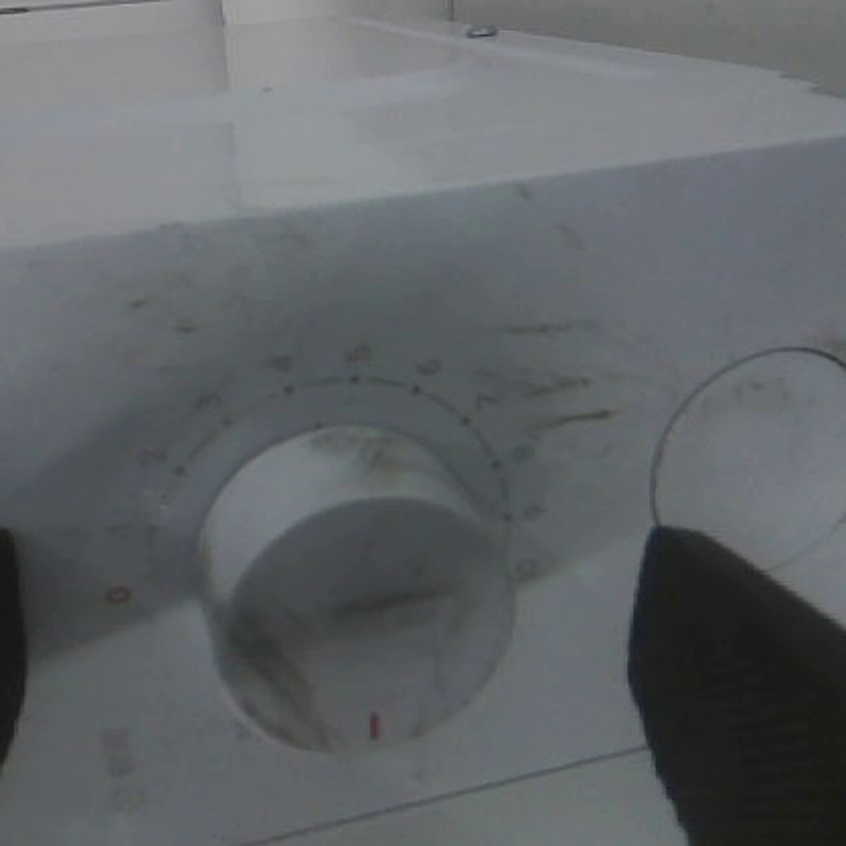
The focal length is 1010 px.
The in-plane displacement between the gripper axis and the flat round disc located at column 766, row 454 amounts to 6.3 centimetres right and 0.6 centimetres up.
The photo places the flat round disc located at column 766, row 454 at a depth of 14.4 centimetres.
Centering the claw on the round white dial located at column 357, row 573 means moving it 0.4 centimetres right and 0.6 centimetres up.
